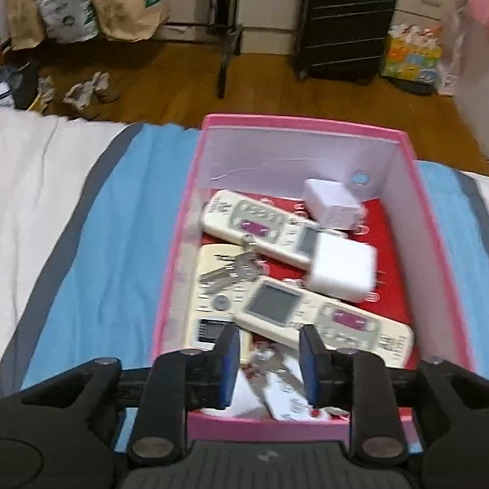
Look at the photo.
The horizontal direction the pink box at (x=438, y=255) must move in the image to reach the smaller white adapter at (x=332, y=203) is left.
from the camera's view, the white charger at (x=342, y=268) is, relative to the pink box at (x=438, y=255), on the left.
